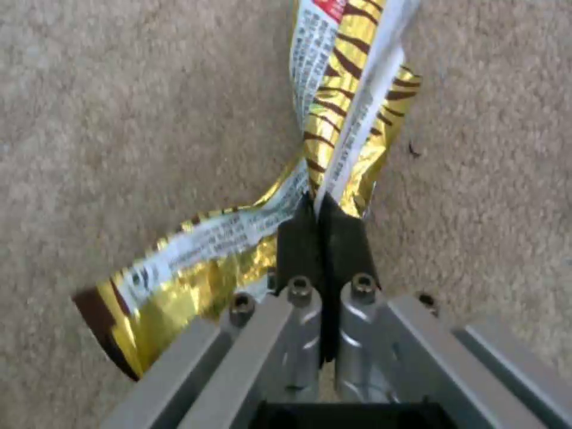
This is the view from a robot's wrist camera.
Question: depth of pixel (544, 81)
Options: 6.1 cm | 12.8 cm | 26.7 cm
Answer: 12.8 cm

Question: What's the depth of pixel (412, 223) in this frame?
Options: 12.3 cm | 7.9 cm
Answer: 12.3 cm

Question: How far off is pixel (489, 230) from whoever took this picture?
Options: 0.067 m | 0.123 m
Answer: 0.123 m

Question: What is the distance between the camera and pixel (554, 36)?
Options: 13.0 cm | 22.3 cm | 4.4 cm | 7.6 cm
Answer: 13.0 cm

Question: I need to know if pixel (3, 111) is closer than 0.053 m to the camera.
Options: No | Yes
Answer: No

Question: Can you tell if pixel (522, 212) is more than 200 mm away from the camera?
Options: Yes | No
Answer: No

